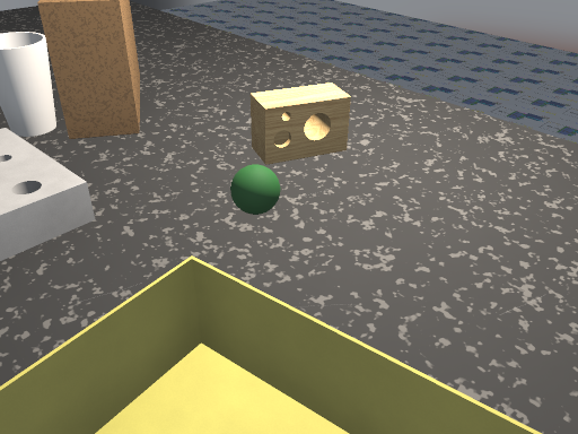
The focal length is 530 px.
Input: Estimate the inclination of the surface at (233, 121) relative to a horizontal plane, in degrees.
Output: 0 degrees
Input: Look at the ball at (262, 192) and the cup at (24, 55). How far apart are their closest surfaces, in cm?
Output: 26.5cm
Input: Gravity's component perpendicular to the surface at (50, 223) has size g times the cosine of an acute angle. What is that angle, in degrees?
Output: 90 degrees
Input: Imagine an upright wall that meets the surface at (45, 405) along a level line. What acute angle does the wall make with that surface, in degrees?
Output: 0 degrees
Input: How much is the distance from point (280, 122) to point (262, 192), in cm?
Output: 11.2cm
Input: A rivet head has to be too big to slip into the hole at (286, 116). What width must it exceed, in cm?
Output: 0.9cm
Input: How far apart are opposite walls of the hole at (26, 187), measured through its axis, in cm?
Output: 2.2cm
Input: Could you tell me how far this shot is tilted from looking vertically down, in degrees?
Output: 57 degrees
